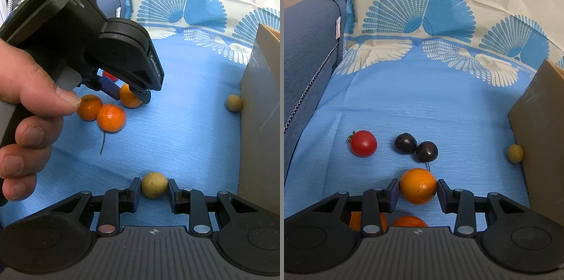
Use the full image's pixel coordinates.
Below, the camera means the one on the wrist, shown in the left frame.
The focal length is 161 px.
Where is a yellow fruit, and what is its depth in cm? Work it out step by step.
Location: (154, 184)
Edges: (154, 172), (154, 198)
Size in the image = 198 - 172 = 26 px
Actual size ~ 2.3 cm
Depth = focal length * actual size / size in the image = 161 * 2.3 / 26 = 14.2 cm
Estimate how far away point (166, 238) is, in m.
0.052
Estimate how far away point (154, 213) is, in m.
0.150
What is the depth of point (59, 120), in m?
0.090
